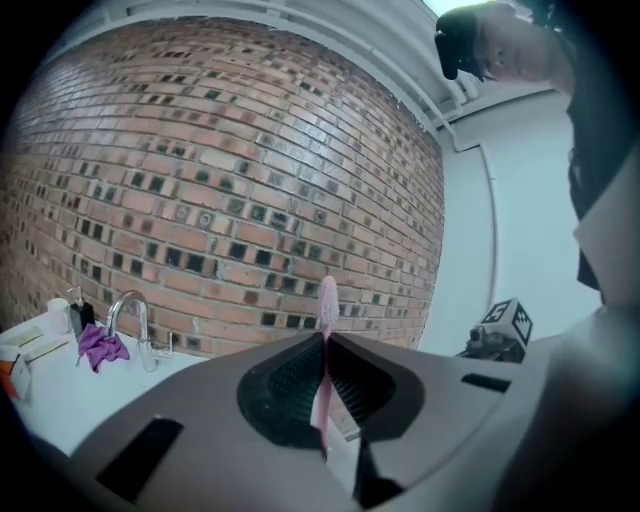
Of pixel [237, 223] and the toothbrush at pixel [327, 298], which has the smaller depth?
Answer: The toothbrush at pixel [327, 298].
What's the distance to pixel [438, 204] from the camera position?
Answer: About 90.6 centimetres.
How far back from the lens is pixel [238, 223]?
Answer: About 39.1 centimetres.
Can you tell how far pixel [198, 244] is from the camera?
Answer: About 34.6 centimetres.
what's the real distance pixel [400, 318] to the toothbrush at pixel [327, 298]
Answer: About 82.9 centimetres.
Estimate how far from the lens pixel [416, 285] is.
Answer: About 79.7 centimetres.
